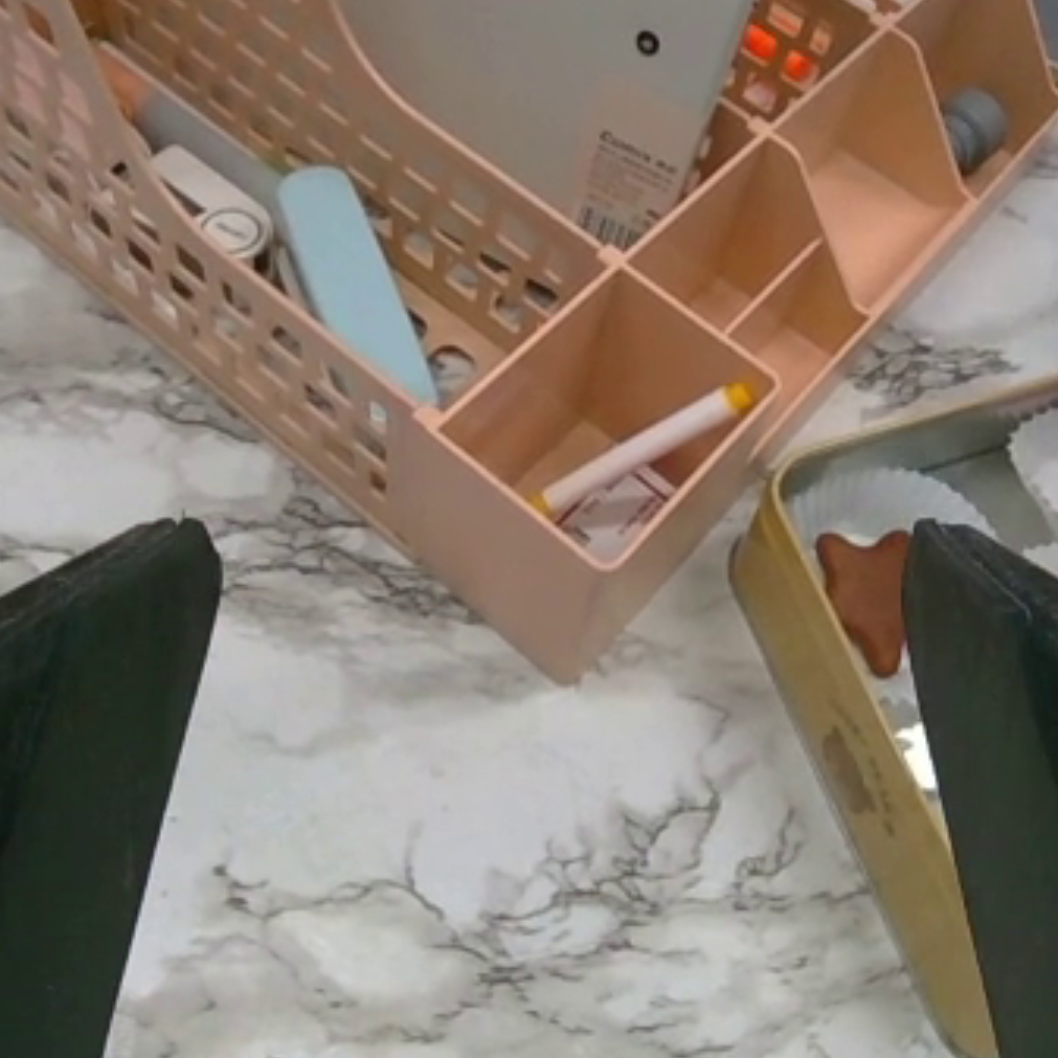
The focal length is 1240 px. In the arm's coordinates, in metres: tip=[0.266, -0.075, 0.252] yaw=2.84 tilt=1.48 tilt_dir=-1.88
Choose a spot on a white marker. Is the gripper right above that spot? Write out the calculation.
White marker: at (720, 406)
Going straight down, the gripper lands at: (457, 948)
Error right in the picture ≈ 0.063 m
Error up in the picture ≈ 0.136 m
Picture right, in the arm's axes = (cos(yaw), sin(yaw)) = (cos(2.84), sin(2.84)) = (-0.955, 0.297)
Picture up, in the arm's axes = (-sin(yaw), cos(yaw)) = (-0.297, -0.955)
Move = error right × picture right + error up × picture up = 0.063 × (-0.955, 0.297) + 0.136 × (-0.297, -0.955) = (-0.101, -0.111) m
Target = tip + move = (0.266, -0.075) + (-0.101, -0.111) = (0.165, -0.186) m
Length of the move = √((-0.101)² + (-0.111)²) = 0.150 m
Lined up (within 0.02 m)? 0.150 ≥ 0.02, so no
